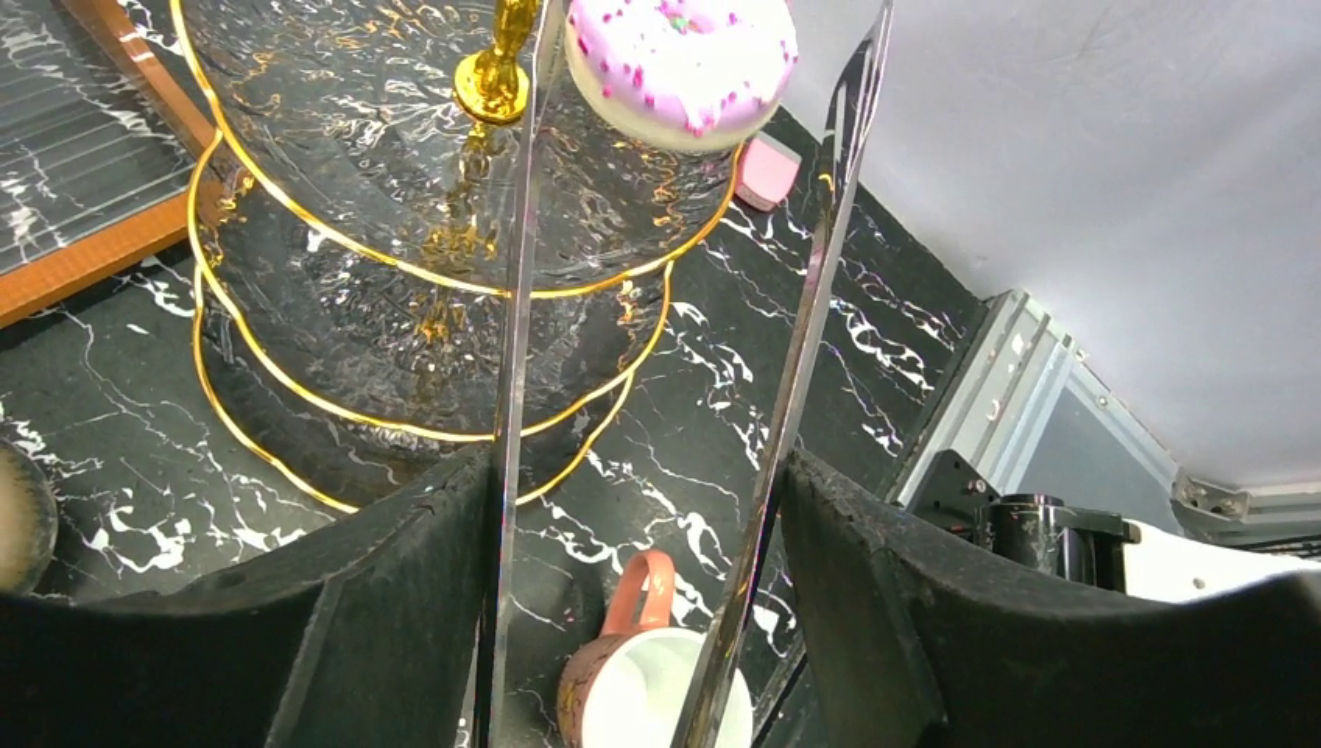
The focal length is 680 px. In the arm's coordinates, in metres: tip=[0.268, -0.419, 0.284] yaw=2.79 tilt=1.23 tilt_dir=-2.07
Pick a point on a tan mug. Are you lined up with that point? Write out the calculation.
Tan mug: at (625, 677)
Where the gripper would land, going straight down: (465, 549)
Gap right in the picture ≈ 0.061 m
Gap up in the picture ≈ -0.061 m
Picture right, in the arm's axes = (cos(yaw), sin(yaw)) = (cos(2.79), sin(2.79)) = (-0.939, 0.344)
Picture up, in the arm's axes = (-sin(yaw), cos(yaw)) = (-0.344, -0.939)
Move = gap right × picture right + gap up × picture up = 0.061 × (-0.939, 0.344) + (-0.061) × (-0.344, -0.939) = (-0.036, 0.078) m
Goal = tip + move = (0.268, -0.419) + (-0.036, 0.078) = (0.232, -0.341) m
Distance to move = √((-0.036)² + 0.078²) = 0.086 m
Lined up (within 0.02 m)? 0.086 ≥ 0.02, so no
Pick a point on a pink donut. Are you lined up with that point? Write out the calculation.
Pink donut: at (681, 63)
Where the gripper would land, going straight down: (465, 549)
Gap right in the picture ≈ 0.011 m
Gap up in the picture ≈ 0.112 m
Picture right, in the arm's axes = (cos(yaw), sin(yaw)) = (cos(2.79), sin(2.79)) = (-0.939, 0.344)
Picture up, in the arm's axes = (-sin(yaw), cos(yaw)) = (-0.344, -0.939)
Move = gap right × picture right + gap up × picture up = 0.011 × (-0.939, 0.344) + 0.112 × (-0.344, -0.939) = (-0.049, -0.101) m
Goal = tip + move = (0.268, -0.419) + (-0.049, -0.101) = (0.219, -0.520) m
Distance to move = √((-0.049)² + (-0.101)²) = 0.112 m
Lined up (within 0.02 m)? 0.112 ≥ 0.02, so no
